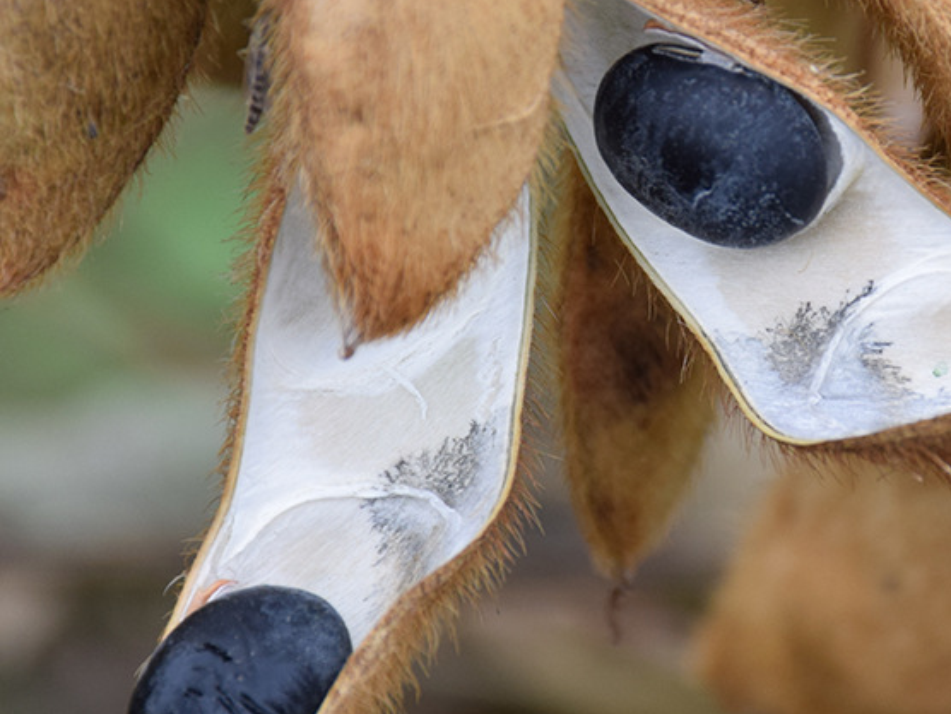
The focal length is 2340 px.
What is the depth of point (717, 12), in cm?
7.7
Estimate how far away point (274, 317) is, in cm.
8.1
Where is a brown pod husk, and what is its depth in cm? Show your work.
Pixel: (621, 391)
Endpoints: (573, 165), (632, 572)
Apparent size = √((632 - 573)² + (572 - 165)²) = 411 px
Physical size ≈ 1.5 cm
Depth = focal length · physical size / apparent size = 2340 · 1.5 / 411 = 8.5 cm
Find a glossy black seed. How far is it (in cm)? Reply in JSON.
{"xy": [714, 146], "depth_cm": 7.7}
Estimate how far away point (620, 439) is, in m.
0.088
